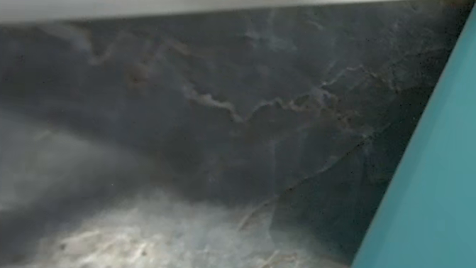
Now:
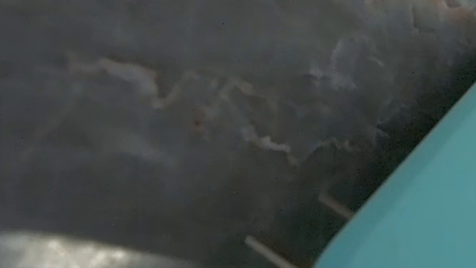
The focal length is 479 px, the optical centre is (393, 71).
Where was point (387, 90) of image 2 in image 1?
[330, 53]
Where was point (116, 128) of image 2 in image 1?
[55, 82]
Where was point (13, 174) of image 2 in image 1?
out of view
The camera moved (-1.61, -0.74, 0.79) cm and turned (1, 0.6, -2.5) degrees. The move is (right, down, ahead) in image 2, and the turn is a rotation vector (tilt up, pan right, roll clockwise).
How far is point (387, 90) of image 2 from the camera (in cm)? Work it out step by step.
Match in image 1: (330, 53)
Lens distortion: small
Without the rotation = (330, 53) rotated by (-1, -0.6, 2.5) degrees = (326, 59)
Parallax in x = 326 - 387 = -61 px
Pixels from centre = 326 - 393 = -67 px
Depth = (focal length * move right - pixels from centre * move ahead) / parallax = (479 * (-1.61) - (-67) * 0.79) / (-61) = (-771.19 - (-52.93)) / (-61) = -718.26 / (-61) = 11.8 cm
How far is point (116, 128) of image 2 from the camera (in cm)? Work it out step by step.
Match in image 1: (55, 82)
Lens distortion: small
Without the rotation = (55, 82) rotated by (-1, -0.6, 2.5) degrees = (47, 75)
Parallax in x = 47 - 116 = -69 px
Pixels from centre = 47 - 393 = -346 px
Depth = (focal length * move right - pixels from centre * move ahead) / parallax = (479 * (-1.61) - (-346) * 0.79) / (-69) = (-771.19 - (-273.34)) / (-69) = -497.85 / (-69) = 7.2 cm
